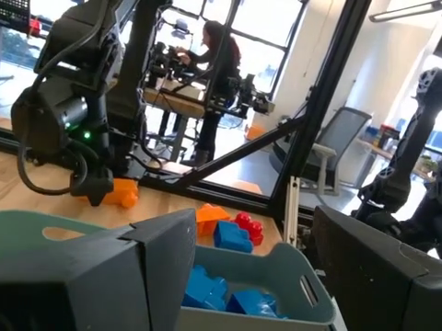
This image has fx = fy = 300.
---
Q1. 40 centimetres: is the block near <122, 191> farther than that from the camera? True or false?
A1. true

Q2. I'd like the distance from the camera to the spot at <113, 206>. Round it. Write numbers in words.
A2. fifty-two centimetres

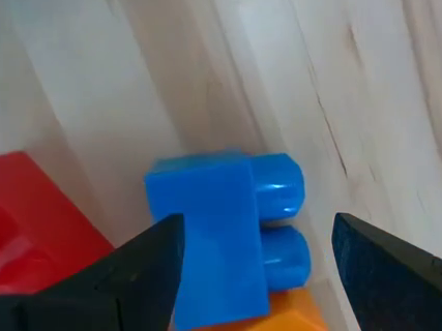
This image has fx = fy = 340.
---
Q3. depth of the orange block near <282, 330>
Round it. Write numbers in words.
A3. thirteen centimetres

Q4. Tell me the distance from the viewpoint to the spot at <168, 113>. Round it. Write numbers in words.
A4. fifteen centimetres

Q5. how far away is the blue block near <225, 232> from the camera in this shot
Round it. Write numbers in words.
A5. twelve centimetres

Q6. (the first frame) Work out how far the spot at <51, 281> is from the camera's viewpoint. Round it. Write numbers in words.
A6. four centimetres

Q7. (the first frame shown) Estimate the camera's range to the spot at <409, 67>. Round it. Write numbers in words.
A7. four hundred nineteen centimetres

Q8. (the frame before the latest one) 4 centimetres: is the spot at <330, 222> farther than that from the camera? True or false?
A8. true

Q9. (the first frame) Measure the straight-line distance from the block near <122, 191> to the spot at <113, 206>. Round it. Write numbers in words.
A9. three centimetres

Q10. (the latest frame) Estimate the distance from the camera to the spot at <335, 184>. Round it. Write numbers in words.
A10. sixteen centimetres

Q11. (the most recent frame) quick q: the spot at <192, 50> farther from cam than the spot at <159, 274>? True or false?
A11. true

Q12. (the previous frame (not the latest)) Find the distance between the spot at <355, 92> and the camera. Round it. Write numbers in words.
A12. four hundred fifty-seven centimetres

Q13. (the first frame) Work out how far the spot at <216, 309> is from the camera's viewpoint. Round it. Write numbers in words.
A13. thirty centimetres

